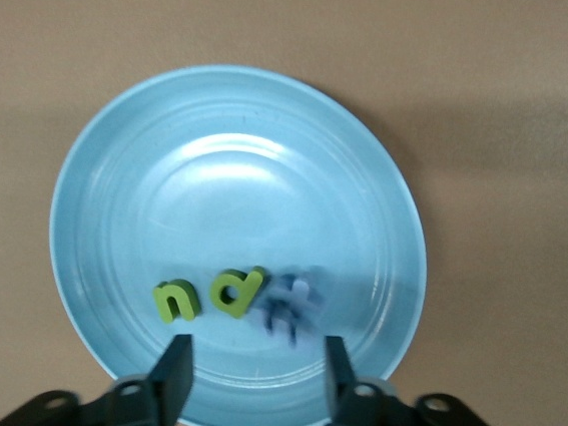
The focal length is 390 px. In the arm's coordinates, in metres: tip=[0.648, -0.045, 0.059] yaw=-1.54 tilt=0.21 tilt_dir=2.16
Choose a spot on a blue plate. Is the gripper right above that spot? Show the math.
Blue plate: at (212, 169)
Going straight down, the gripper lands at: (280, 313)
Error right in the image: about -0.036 m
Error up in the image: about 0.080 m
Image right, in the arm's axes = (cos(yaw), sin(yaw)) = (cos(-1.54), sin(-1.54)) = (0.031, -1.000)
Image up, in the arm's axes = (-sin(yaw), cos(yaw)) = (1.000, 0.031)
Move = error right * image right + error up * image up = -0.036 * (0.031, -1.000) + 0.080 * (1.000, 0.031) = (0.079, 0.038) m
Target = tip + move = (0.648, -0.045) + (0.079, 0.038) = (0.727, -0.007) m
Distance to move = sqrt(0.079^2 + 0.038^2) = 0.088 m
Lined up (within 0.02 m)? 0.088 >= 0.02, so no
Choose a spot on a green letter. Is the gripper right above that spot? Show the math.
Green letter: at (232, 292)
Going straight down, the gripper lands at: (280, 313)
Error right in the image: about -0.028 m
Error up in the image: about 0.010 m
Image right, in the arm's axes = (cos(yaw), sin(yaw)) = (cos(-1.54), sin(-1.54)) = (0.031, -1.000)
Image up, in the arm's axes = (-sin(yaw), cos(yaw)) = (1.000, 0.031)
Move = error right * image right + error up * image up = -0.028 * (0.031, -1.000) + 0.010 * (1.000, 0.031) = (0.009, 0.028) m
Target = tip + move = (0.648, -0.045) + (0.009, 0.028) = (0.657, -0.017) m
Distance to move = sqrt(0.009^2 + 0.028^2) = 0.029 m
Lined up (within 0.02 m)? 0.029 >= 0.02, so no
